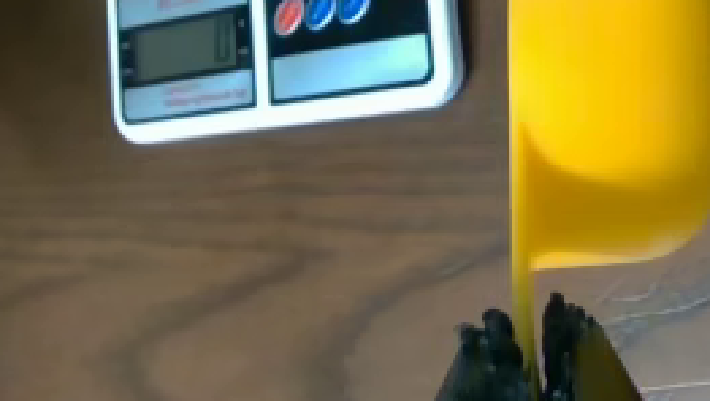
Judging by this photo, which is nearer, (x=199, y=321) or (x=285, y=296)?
(x=285, y=296)

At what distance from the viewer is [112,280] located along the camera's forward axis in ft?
1.247

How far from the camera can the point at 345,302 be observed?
12.45 inches

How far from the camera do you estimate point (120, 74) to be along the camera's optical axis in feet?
1.190

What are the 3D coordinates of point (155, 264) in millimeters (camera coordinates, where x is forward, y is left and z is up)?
(367, 75, -23)

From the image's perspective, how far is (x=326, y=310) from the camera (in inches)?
12.62

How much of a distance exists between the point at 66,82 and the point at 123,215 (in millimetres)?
71

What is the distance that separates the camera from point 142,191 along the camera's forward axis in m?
0.376

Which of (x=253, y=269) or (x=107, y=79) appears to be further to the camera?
(x=107, y=79)

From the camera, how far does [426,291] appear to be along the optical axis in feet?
0.978

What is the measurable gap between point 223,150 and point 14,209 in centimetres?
11.9

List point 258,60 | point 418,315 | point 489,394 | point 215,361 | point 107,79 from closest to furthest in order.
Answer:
point 489,394 < point 418,315 < point 258,60 < point 215,361 < point 107,79

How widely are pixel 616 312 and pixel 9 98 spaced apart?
29.7 cm

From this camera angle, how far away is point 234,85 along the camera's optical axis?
33.1cm

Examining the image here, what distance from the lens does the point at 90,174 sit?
15.47 inches

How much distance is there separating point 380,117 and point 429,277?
0.059m

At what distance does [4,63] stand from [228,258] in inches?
6.52

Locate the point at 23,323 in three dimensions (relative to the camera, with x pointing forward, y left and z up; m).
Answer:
(0.408, 0.136, -0.050)

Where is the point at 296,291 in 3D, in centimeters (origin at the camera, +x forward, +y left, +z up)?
(32.8, 1.9, -3.1)

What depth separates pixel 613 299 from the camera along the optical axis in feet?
0.856

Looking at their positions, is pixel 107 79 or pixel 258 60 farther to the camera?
pixel 107 79

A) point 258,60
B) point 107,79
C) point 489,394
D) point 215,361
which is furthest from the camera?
point 107,79

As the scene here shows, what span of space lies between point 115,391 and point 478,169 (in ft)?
0.580
